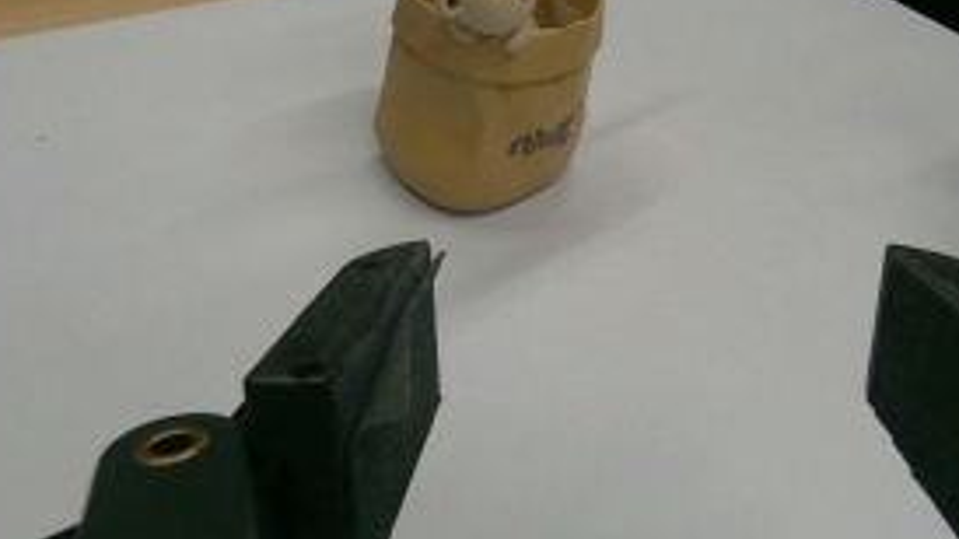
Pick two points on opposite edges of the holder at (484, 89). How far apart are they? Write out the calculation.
Actual size ≈ 7.7 cm
Edge pixels: (387, 63), (587, 99)
Size in pixels = √((587 - 387)² + (99 - 63)²) = 203 px
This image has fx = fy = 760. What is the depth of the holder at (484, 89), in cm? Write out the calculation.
Distance from the camera = focal length · actual size / size in pixels = 760 · 7.7 / 203 = 28.8 cm
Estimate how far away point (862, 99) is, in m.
0.444
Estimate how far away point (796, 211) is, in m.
0.352
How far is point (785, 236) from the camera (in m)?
0.338
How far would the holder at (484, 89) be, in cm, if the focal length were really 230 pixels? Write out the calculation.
Distance from the camera = focal length · actual size / size in pixels = 230 · 7.7 / 203 = 8.7 cm
